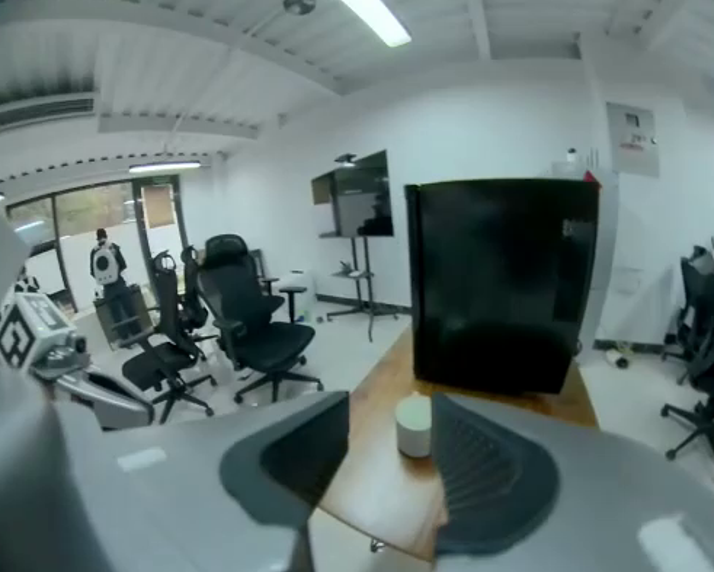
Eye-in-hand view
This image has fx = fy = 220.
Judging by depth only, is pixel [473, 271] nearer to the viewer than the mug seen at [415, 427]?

No

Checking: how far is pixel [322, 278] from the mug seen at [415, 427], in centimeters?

293 cm

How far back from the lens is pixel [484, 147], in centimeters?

154 cm

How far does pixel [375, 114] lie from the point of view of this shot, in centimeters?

203 cm

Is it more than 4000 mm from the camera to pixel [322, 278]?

No

